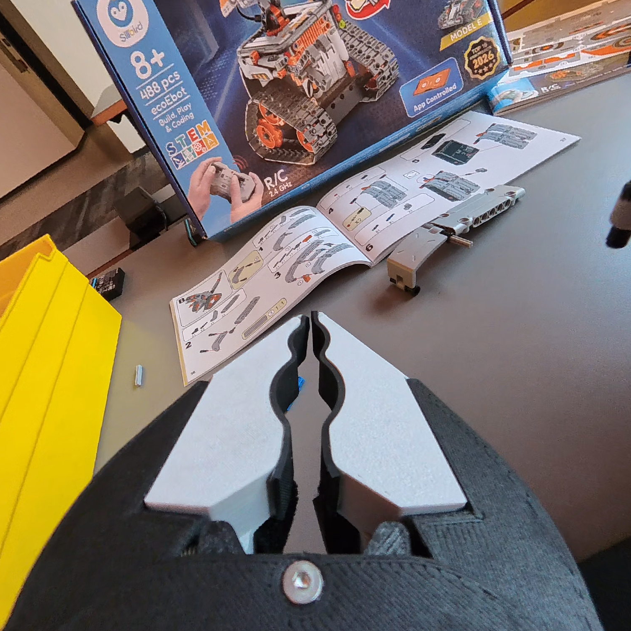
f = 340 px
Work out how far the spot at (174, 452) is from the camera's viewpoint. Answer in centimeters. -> 7.2
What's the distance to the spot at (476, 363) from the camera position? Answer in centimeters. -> 19.0
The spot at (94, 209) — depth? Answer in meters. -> 3.462
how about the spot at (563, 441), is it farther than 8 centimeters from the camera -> yes
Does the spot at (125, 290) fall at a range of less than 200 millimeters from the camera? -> no
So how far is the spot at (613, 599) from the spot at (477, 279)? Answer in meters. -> 0.171
